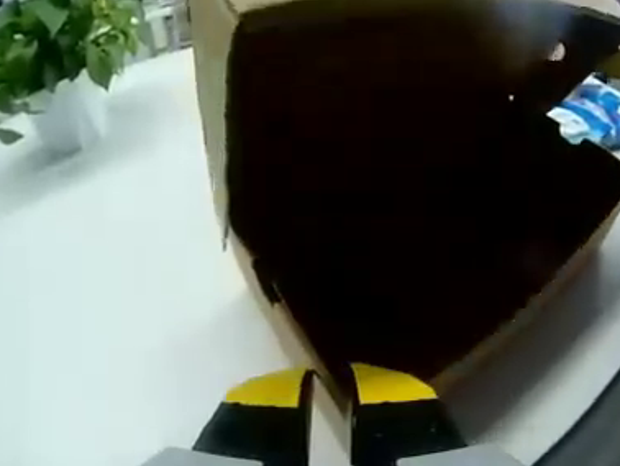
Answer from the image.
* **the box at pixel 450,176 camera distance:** 298mm
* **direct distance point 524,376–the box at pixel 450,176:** 188mm
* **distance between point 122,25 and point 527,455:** 716mm
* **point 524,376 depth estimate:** 187mm
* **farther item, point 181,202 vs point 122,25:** Point 122,25
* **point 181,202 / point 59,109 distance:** 324mm
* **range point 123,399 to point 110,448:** 40mm
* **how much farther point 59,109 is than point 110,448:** 257mm
